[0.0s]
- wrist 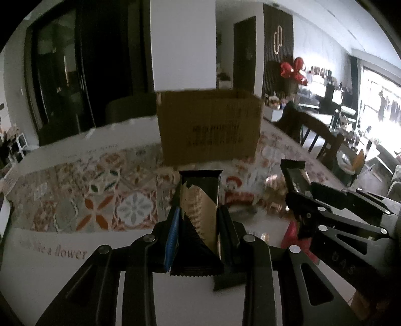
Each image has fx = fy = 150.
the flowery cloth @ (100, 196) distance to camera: 28.4 centimetres
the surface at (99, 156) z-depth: 41.1 centimetres
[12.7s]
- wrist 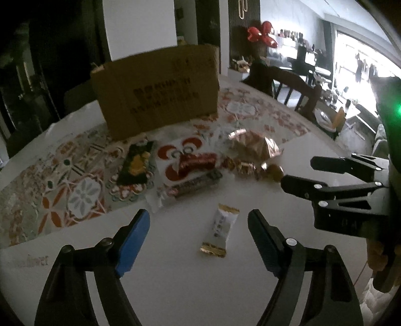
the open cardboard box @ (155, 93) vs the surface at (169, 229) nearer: the surface at (169, 229)
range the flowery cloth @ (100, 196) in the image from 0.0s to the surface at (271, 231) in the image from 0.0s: 34.1 centimetres
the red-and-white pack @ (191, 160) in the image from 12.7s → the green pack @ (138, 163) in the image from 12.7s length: 8.0 centimetres
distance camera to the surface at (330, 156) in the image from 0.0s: 42.9 centimetres
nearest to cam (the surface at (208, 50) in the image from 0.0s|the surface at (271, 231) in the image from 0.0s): the surface at (271, 231) in the image from 0.0s
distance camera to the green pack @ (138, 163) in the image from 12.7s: 21.6 centimetres
